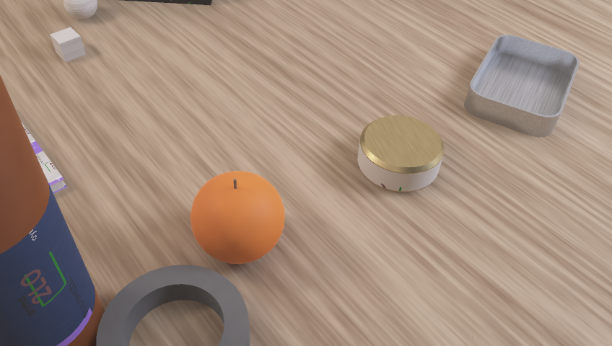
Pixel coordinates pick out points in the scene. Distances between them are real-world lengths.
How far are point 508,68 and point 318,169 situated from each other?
0.306 meters

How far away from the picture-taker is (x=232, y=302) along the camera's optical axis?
1.438 ft

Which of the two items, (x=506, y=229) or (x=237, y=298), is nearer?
(x=237, y=298)

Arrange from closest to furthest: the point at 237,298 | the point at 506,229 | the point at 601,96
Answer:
the point at 237,298 < the point at 506,229 < the point at 601,96

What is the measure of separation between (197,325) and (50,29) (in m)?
0.499

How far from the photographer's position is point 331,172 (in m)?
0.574

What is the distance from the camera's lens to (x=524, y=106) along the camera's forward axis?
2.149 feet

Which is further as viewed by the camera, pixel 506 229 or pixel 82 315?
pixel 506 229

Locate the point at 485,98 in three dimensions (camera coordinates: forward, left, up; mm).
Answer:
(622, -201, 84)

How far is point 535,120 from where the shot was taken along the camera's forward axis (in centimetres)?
60.8

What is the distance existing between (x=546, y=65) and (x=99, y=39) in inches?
22.90

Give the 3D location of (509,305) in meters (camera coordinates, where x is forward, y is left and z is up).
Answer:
(0.471, -0.173, -0.113)

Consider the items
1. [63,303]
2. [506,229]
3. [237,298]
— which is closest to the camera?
[63,303]

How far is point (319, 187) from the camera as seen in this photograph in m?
0.559

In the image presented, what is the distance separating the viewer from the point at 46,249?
33.6 centimetres

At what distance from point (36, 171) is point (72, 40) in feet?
1.374

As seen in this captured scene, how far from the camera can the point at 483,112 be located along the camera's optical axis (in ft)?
2.082

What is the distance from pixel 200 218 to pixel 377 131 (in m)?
0.213

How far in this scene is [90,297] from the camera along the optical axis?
0.406 metres

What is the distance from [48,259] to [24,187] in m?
0.058

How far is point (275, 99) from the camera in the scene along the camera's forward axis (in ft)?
2.145

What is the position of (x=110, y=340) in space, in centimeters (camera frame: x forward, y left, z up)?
(41.3, 14.5, -12.5)

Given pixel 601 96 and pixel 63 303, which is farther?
pixel 601 96
